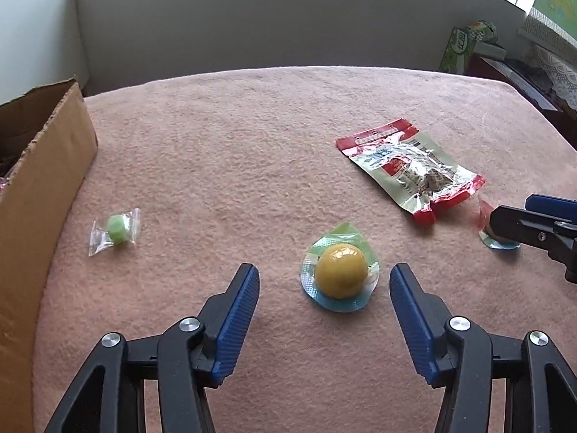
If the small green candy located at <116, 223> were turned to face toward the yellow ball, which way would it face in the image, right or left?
right
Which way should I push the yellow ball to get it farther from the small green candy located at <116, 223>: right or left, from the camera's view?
right
